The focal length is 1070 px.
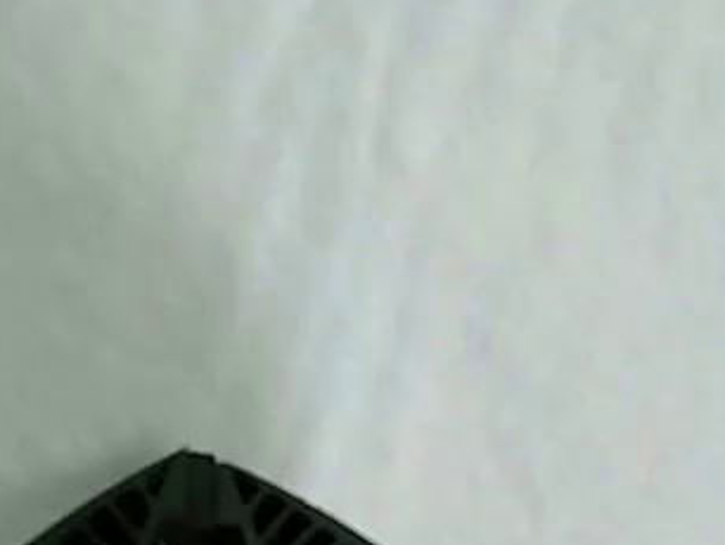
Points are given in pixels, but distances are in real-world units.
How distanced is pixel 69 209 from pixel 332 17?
0.038m

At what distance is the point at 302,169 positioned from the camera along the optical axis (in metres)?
0.126

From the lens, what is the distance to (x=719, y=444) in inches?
5.03

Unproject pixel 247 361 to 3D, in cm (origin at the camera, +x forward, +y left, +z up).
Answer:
(12.7, 1.4, -1.1)

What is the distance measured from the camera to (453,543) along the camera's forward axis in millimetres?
128

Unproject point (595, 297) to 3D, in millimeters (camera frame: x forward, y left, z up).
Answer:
(127, -27, -3)

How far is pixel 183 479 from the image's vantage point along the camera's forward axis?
116 millimetres

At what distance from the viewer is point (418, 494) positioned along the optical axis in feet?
0.420

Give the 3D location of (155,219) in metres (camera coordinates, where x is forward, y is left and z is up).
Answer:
(0.126, 0.025, 0.006)

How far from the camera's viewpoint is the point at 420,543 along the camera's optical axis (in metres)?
0.128

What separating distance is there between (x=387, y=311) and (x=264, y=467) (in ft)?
0.079

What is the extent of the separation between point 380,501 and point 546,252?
0.116 ft

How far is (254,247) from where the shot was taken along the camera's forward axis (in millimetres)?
126

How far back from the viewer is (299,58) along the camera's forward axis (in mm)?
125

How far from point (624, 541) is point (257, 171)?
6.2 cm

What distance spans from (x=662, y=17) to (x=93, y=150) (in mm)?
66

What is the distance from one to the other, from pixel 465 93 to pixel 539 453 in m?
0.043

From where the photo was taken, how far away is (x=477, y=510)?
0.420 ft
